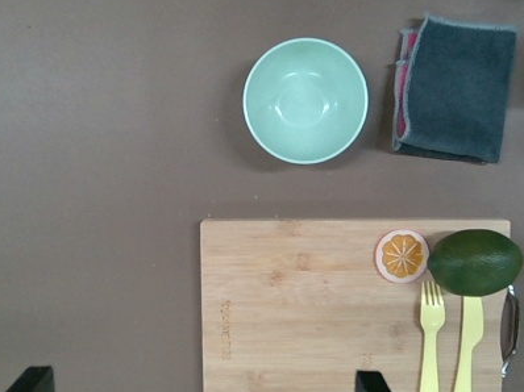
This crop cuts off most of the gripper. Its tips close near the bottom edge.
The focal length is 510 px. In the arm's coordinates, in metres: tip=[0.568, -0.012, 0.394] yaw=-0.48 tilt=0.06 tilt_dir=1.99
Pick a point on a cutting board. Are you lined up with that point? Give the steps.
Cutting board: at (345, 325)
Spot straight below the gripper: (245, 224)
Offset right in the picture ≈ 0.106 m
Offset up in the picture ≈ -0.113 m
Picture right, in the arm's axes = (cos(yaw), sin(yaw)) = (cos(-0.48), sin(-0.48)) = (0.887, -0.462)
Picture up, in the arm's axes = (-sin(yaw), cos(yaw)) = (0.462, 0.887)
Move = offset right · picture right + offset up · picture up = 0.106 · (0.887, -0.462) + (-0.113) · (0.462, 0.887) = (0.042, -0.149) m
New position = tip + move = (0.568, -0.012) + (0.042, -0.149) = (0.610, -0.161) m
Length of the move = √(0.042² + (-0.149)²) = 0.155 m
Lined up (within 0.02 m)? 0.155 ≥ 0.02, so no
